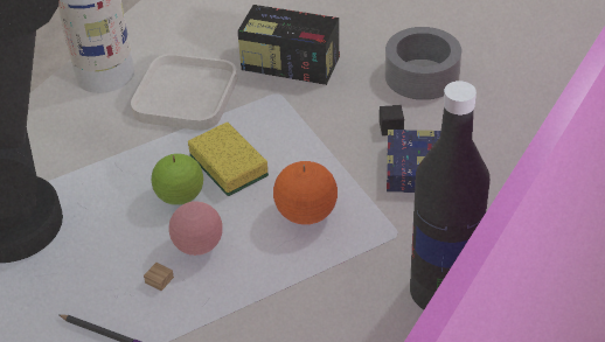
**From the camera's point of view, is the bottle at [447, 195] or the sponge at [228, 159] farther away?**
The sponge is the more distant one.

**I want to know how far the box at [289, 43] is from the camera. [centimeters]**
About 142 cm.

**Estimate the camera's range to the point at [26, 334]. [centimeters]**
The point at [26, 334] sits about 116 cm away.

